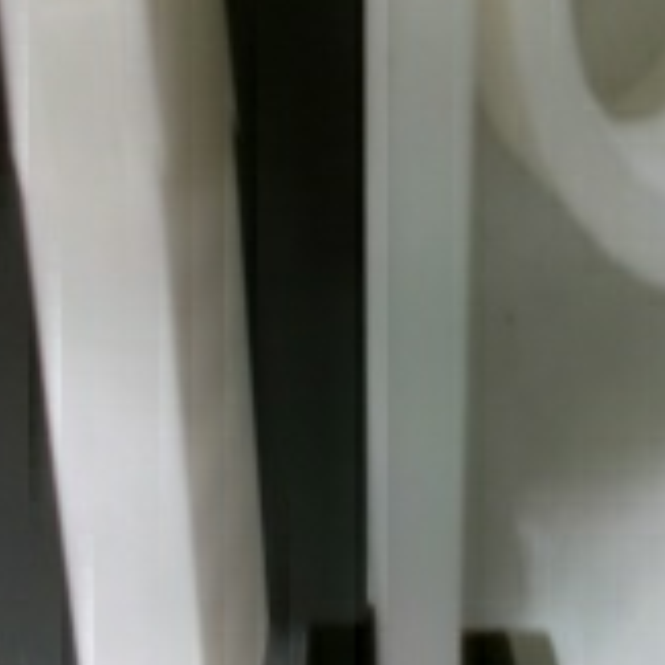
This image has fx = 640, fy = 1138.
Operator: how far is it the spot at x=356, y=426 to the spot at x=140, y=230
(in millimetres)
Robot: 46mm.
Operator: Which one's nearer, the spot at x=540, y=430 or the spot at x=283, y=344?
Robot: The spot at x=540, y=430.
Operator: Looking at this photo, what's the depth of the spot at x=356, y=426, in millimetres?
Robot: 119mm.
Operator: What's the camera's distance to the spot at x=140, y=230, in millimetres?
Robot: 90mm.
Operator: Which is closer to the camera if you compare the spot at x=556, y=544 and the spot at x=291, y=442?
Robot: The spot at x=556, y=544.
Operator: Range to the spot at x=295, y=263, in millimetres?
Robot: 116mm.
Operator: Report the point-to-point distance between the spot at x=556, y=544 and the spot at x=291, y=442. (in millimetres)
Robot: 52mm.
